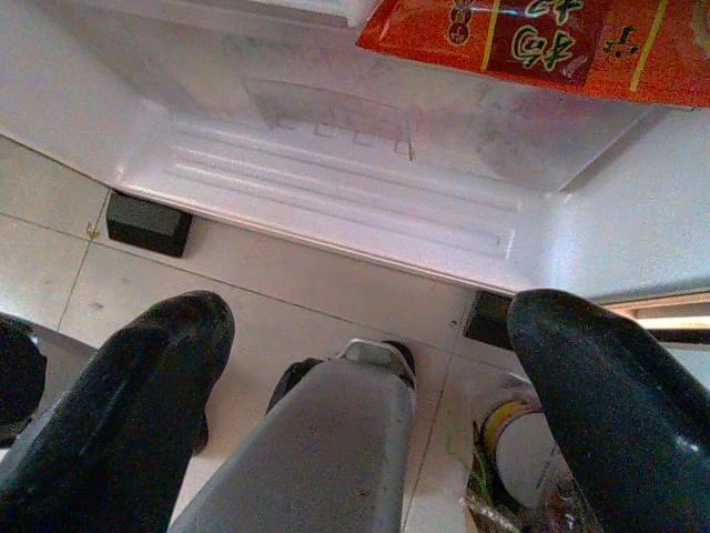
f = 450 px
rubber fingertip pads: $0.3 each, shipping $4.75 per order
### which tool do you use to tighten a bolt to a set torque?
a torque wrench

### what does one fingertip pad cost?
$0.3

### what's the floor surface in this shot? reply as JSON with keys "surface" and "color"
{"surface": "tile", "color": "light beige"}

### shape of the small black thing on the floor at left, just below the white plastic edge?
a rectangular block

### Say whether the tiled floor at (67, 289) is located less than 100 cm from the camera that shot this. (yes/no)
Yes.

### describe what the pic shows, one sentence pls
A gripper with black fingers points at a white, ridged plastic compartment with a red-orange packet at the top, above a light tiled floor.

